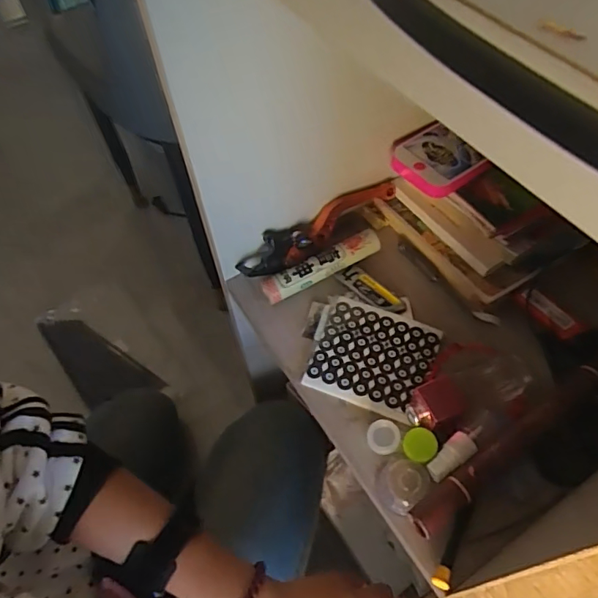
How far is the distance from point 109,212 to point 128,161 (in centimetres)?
21.3

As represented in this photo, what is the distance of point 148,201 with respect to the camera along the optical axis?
1.125 m

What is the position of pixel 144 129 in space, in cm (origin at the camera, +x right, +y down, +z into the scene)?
(-20.9, -23.1, 68.0)

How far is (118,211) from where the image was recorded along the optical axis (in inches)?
47.03

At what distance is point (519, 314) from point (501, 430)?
11.8cm

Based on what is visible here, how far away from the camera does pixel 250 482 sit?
0.579 metres

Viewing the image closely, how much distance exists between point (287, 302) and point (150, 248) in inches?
32.23

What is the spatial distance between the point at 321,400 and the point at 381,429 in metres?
0.057

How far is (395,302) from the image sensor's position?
1.500ft

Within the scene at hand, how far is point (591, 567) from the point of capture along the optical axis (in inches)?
6.02

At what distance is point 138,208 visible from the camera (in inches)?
45.38

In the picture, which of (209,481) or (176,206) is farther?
(176,206)

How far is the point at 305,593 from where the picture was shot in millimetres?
393

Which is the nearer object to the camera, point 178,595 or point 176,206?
point 178,595

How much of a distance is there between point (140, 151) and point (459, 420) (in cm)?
87.5

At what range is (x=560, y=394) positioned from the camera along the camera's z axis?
38.1 cm

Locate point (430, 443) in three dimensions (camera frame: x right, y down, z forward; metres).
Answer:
(0.099, 0.109, 0.371)

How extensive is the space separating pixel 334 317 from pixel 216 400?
469mm

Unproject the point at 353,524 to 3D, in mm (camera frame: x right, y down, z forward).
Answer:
(69, 283, 621)

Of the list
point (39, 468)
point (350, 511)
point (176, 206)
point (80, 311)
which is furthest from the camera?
point (176, 206)

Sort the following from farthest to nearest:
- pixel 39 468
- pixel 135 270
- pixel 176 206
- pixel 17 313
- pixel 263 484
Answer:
pixel 17 313
pixel 135 270
pixel 176 206
pixel 263 484
pixel 39 468

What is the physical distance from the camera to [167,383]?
2.887 ft

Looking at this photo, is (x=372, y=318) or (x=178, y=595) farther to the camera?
(x=372, y=318)
